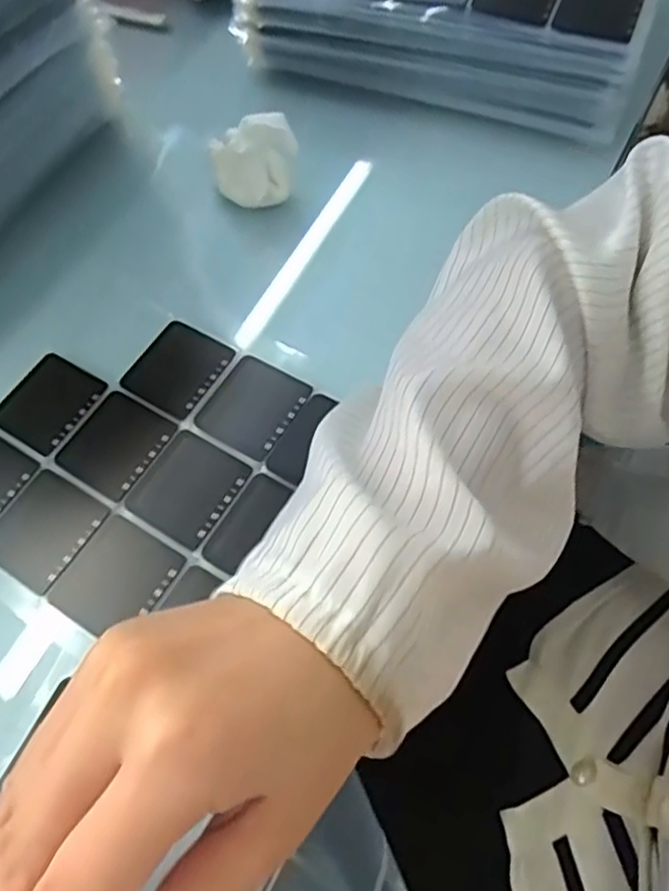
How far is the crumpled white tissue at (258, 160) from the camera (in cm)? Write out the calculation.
Edges: (253, 113), (253, 209)
Physical span ≈ 6.3 cm
Apparent span = 209 − 113 = 96 px
Focal length ≈ 650 px
Depth = focal length × physical span ÷ apparent span = 650 × 6.3 ÷ 96 = 42.7 cm
